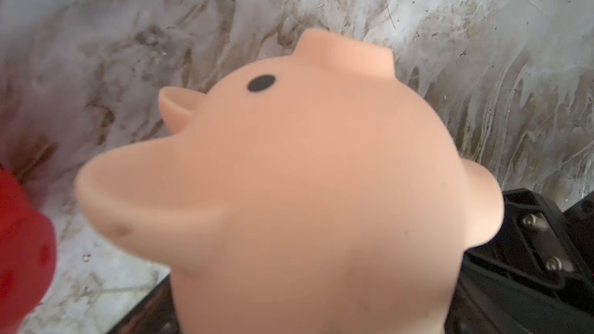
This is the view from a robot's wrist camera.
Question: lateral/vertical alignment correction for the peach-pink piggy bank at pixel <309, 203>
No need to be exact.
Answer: Left by 0 cm and up by 5 cm

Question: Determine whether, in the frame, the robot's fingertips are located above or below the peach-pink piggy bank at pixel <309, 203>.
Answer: Below

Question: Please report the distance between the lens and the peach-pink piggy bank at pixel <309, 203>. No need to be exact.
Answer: 6 cm

